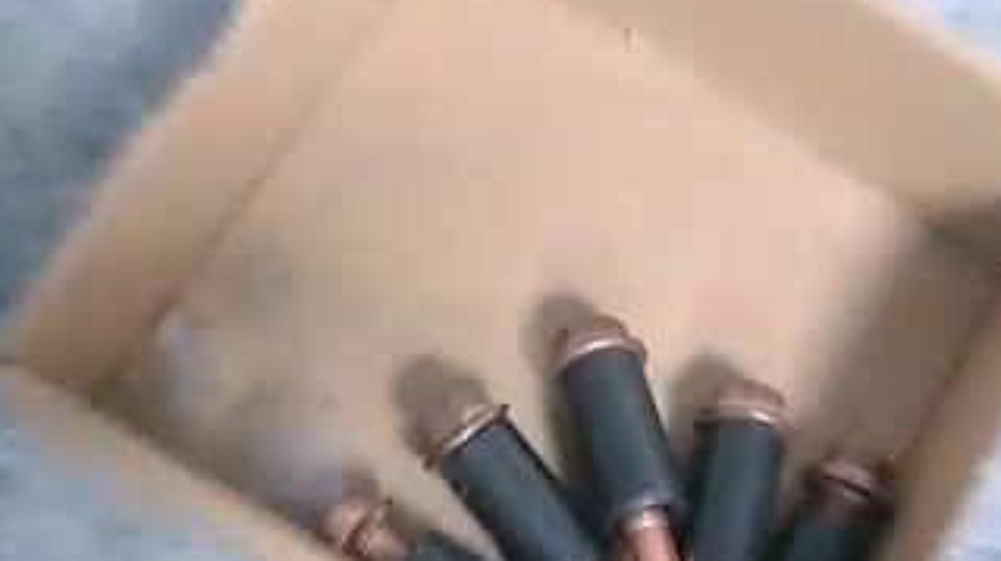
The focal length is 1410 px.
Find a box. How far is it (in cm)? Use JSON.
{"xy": [575, 139], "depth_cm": 29.9}
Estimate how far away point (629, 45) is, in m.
0.305
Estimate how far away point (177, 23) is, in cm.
29.1
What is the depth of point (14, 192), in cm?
27.8
